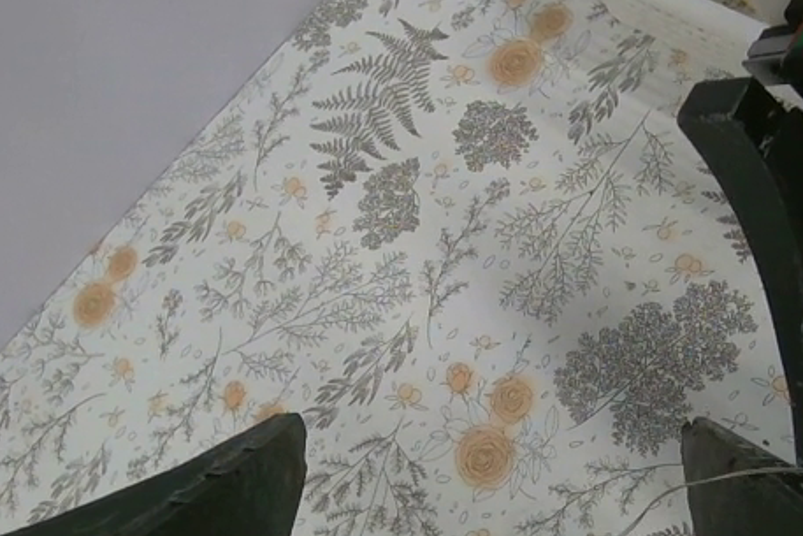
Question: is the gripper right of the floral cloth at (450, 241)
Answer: yes

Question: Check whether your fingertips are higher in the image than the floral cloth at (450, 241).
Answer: no

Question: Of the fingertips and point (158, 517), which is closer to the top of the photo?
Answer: the fingertips

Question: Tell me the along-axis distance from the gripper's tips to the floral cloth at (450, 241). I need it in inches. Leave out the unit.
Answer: 11.3

